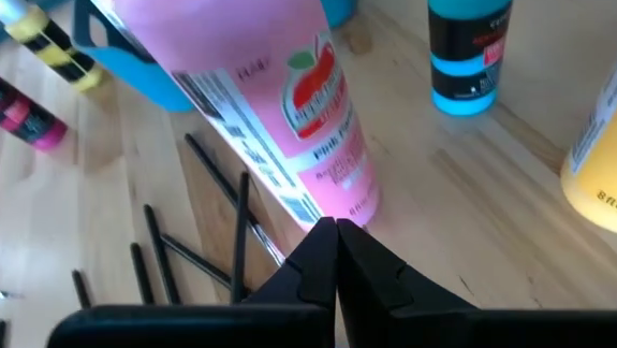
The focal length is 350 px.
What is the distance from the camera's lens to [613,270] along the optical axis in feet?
0.446

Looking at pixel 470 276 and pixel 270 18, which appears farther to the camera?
pixel 470 276

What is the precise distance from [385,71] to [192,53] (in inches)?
6.76

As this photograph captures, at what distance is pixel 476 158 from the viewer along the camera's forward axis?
178 mm

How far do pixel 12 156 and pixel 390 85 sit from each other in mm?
354

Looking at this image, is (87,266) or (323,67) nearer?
(323,67)

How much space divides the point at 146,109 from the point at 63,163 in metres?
0.085

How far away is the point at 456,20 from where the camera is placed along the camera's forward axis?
0.146 metres

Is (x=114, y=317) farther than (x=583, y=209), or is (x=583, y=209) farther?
(x=583, y=209)

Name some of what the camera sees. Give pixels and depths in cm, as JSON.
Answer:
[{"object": "pink bottle", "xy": [280, 102], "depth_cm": 9.8}]

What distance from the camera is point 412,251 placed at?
16.4 cm

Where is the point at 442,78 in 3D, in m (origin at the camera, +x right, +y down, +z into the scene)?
(0.068, -0.048, 0.178)

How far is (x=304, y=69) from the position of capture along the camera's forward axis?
96mm

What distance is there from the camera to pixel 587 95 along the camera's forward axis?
177 mm

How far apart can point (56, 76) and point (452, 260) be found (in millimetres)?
440

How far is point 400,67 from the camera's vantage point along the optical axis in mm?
227

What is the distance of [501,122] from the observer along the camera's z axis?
0.184 meters

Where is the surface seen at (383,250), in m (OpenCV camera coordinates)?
(0.018, 0.018, 0.081)
